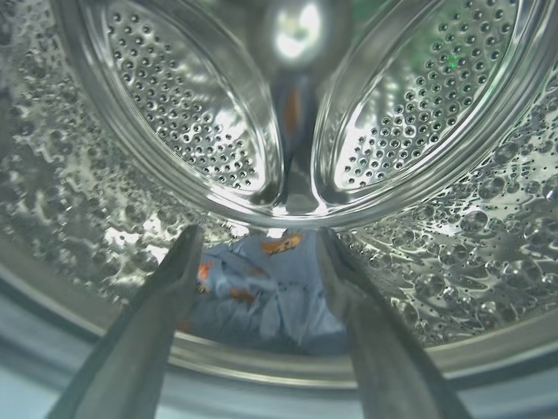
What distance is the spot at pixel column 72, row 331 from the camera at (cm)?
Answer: around 13.3 centimetres
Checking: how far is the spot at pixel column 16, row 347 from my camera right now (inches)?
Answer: around 4.7 inches
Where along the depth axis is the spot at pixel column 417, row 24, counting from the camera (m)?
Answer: around 0.269 metres
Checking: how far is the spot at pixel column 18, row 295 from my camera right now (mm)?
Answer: around 128 millimetres
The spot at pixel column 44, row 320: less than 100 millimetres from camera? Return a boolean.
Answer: false
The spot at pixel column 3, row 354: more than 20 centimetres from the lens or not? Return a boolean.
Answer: false
